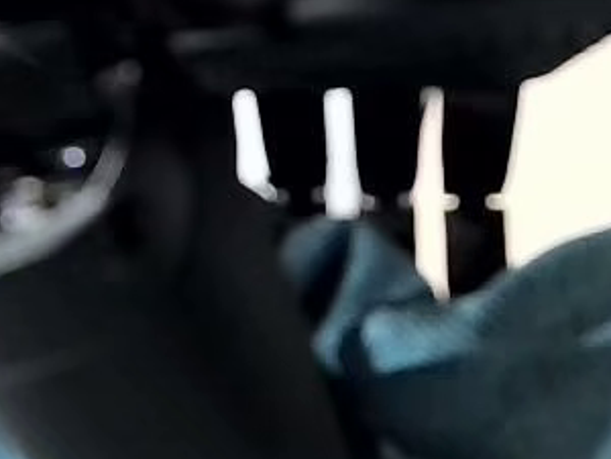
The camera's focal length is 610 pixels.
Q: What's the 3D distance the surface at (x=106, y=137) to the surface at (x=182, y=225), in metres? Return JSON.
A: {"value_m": 0.013}
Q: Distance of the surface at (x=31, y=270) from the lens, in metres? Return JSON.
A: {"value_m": 0.070}
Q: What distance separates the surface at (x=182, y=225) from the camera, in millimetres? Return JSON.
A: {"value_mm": 77}
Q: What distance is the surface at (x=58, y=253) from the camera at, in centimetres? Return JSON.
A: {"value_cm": 7.0}
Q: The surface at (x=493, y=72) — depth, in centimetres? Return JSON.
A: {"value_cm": 7.7}
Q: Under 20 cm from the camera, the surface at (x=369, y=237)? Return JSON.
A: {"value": true}
